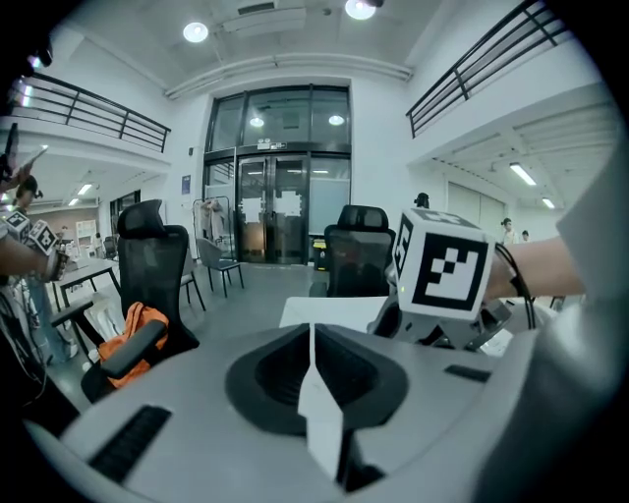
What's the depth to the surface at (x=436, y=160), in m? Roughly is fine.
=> 2.45 meters
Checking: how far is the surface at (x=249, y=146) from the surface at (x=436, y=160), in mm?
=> 4210 millimeters
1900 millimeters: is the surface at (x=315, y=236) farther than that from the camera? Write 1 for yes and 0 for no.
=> 1
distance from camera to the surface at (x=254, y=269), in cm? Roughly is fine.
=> 296 centimeters
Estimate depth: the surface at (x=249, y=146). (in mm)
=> 2756 millimeters
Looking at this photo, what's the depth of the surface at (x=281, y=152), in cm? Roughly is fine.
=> 286 centimeters
